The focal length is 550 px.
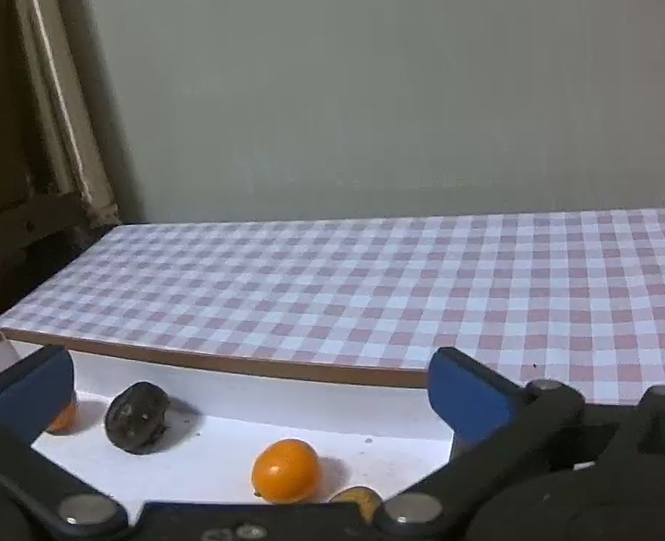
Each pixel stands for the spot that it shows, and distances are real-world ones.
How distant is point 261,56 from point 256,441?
0.42 m

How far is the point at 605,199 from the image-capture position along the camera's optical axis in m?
0.49

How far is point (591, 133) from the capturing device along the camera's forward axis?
0.47 metres

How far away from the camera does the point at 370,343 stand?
0.36 m

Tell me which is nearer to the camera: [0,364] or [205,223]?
[0,364]

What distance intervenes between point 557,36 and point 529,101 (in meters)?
0.07

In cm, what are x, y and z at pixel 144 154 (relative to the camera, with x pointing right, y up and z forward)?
(-24.0, 14.8, 67.3)

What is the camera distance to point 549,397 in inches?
3.57

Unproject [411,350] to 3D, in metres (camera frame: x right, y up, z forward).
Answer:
(0.050, -0.051, 0.347)

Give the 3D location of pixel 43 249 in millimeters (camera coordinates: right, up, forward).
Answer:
(-355, 21, 617)

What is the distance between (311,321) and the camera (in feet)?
1.31

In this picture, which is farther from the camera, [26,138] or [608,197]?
[26,138]

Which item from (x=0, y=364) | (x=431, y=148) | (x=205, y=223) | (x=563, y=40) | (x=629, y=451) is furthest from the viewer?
(x=205, y=223)

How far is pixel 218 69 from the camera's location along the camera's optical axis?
57.8cm

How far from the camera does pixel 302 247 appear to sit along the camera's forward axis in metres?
0.52

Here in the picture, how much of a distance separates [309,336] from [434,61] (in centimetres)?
28.9

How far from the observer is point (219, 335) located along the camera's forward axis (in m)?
0.40

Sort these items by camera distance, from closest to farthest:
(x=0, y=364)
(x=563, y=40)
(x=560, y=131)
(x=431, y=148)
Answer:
1. (x=0, y=364)
2. (x=563, y=40)
3. (x=560, y=131)
4. (x=431, y=148)

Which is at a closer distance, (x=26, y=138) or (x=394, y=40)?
(x=394, y=40)

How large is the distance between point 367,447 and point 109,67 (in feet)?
1.91

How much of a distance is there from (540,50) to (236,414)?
399 mm

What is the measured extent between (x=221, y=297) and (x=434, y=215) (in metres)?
0.24

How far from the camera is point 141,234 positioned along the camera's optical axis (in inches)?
25.09
